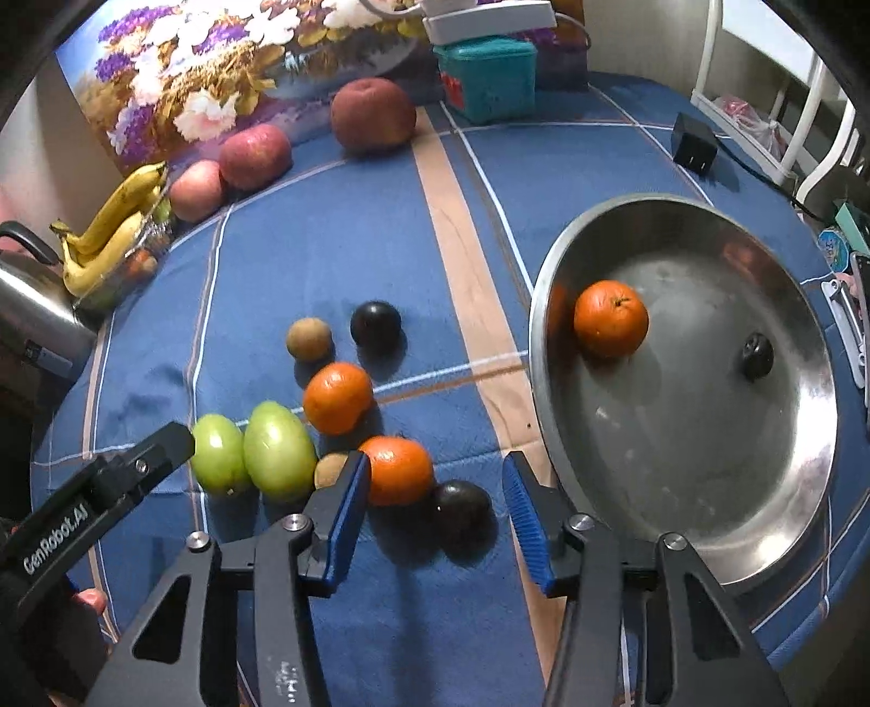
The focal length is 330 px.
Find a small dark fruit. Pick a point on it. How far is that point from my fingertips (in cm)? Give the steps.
Where the fingertips would meet: at (436, 465), depth ≈ 12.9 cm
Small dark fruit: at (376, 322), depth ≈ 16.7 cm
Ahead = object depth - fingertip depth = 16.7 - 12.9 = 3.8 cm
Right of the fingertips ≈ -3.0 cm
Down from the fingertips ≈ -6.3 cm
Straight-line distance = sqrt(ahead^2 + right^2 + down^2) = sqrt(3.8^2 + (-3.0)^2 + (-6.3)^2) = 7.9 cm
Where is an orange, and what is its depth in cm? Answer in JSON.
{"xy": [403, 477], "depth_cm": 13.4}
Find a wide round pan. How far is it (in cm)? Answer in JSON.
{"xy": [666, 440], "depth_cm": 14.2}
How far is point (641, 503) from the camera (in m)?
0.134
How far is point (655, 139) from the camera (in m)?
0.217
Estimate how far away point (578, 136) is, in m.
0.225
